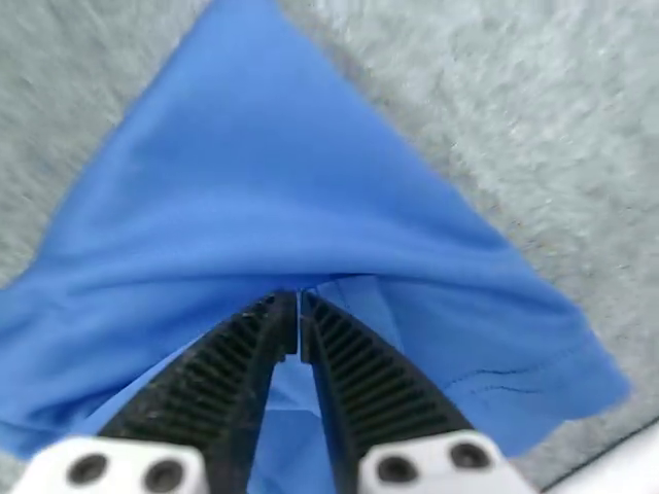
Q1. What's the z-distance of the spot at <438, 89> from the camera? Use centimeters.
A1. 14.3 cm

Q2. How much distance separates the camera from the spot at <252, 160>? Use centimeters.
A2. 14.3 cm

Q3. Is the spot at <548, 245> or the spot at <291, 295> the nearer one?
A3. The spot at <291, 295>

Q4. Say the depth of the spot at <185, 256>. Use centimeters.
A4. 14.8 cm

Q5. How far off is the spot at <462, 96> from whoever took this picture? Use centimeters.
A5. 14.3 cm

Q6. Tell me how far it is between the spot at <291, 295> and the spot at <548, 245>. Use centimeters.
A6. 9.3 cm

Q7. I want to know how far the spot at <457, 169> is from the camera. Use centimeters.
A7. 15.2 cm

